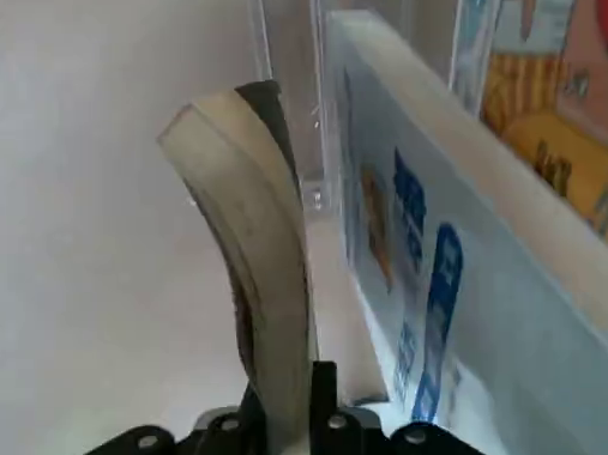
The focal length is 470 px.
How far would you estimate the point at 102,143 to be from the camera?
40.0 centimetres

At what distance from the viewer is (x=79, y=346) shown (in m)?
0.62

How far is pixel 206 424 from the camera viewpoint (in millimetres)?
111

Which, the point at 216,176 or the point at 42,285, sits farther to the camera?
the point at 42,285

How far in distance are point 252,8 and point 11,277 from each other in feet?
1.38

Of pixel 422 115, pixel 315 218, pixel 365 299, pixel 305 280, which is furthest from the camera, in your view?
pixel 315 218

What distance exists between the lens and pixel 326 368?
143 millimetres

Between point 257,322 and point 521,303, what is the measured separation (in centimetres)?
6.6

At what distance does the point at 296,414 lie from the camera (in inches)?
4.93

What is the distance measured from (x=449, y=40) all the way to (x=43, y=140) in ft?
1.11

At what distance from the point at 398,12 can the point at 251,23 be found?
0.331 feet

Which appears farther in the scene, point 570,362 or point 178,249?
point 178,249

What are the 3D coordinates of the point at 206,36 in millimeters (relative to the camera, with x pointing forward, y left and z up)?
(329, 69, 136)

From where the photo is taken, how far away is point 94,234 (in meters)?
0.48

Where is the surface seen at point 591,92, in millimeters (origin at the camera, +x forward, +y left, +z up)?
(98, -63, 30)

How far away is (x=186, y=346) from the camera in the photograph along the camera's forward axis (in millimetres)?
602

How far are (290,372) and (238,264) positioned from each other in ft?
0.11

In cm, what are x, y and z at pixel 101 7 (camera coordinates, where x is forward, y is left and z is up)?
(32.2, 14.0, 15.3)

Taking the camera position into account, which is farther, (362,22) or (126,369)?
(126,369)

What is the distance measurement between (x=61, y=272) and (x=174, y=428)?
378 millimetres

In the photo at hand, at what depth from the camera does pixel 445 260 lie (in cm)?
15.2

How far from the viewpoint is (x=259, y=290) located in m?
0.12

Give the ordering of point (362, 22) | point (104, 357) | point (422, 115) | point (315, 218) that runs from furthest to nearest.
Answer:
1. point (104, 357)
2. point (315, 218)
3. point (362, 22)
4. point (422, 115)
